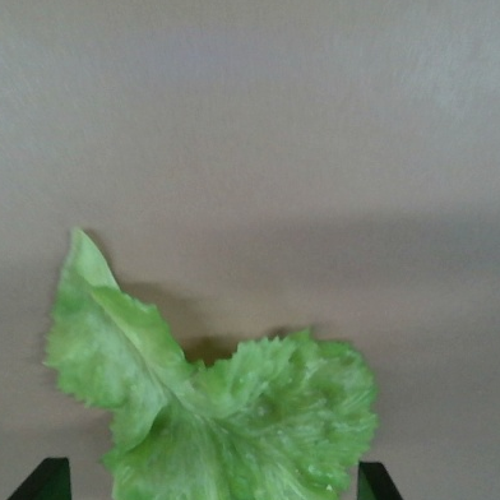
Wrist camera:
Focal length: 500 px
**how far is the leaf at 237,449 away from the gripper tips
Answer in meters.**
0.058 meters

